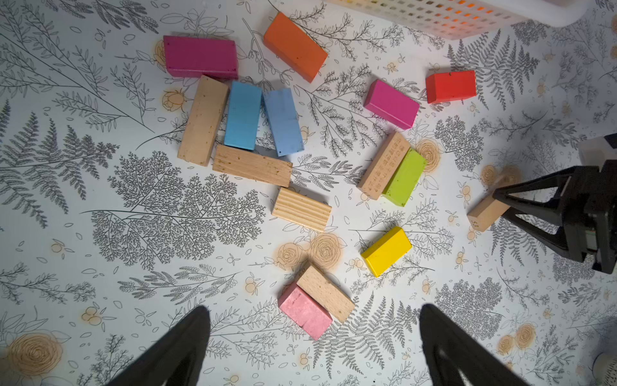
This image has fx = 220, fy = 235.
Prompt: How far left or right of the fingertips is the green block located at (399, 188)?
Response: Approximately 10.3 cm right.

Prompt: How far forward along the gripper's axis does the long engraved tan block located at (238, 162) sit relative to the gripper's fingertips?
Response: It's 13.8 cm.

Prompt: Tell me the sideways distance I'd have to cover to line up with the blue block located at (279, 98).
Response: Best guess: 3.2 cm left.

Prompt: What is the depth gap between the gripper fingertips and the blue block located at (279, 98), along the approach direction only?
Response: 16.9 cm forward.

Prompt: move needed by the fingertips to reach the orange block located at (288, 42), gripper frame
Response: 2.3 cm left, 11.5 cm up and 19.0 cm forward in the gripper frame.

Prompt: Sideways, where's the long engraved tan block located at (238, 162) compared to the fingertips?
Response: Close to 7.1 cm left.

Prompt: if the hand moves 40 cm straight ahead, does it still fall short of the green block located at (399, 188)
Response: No

Prompt: Up-down offset from the TCP line to the long engraved tan block located at (238, 162), per the wrist camera?
Response: The long engraved tan block located at (238, 162) is 1.6 cm up.

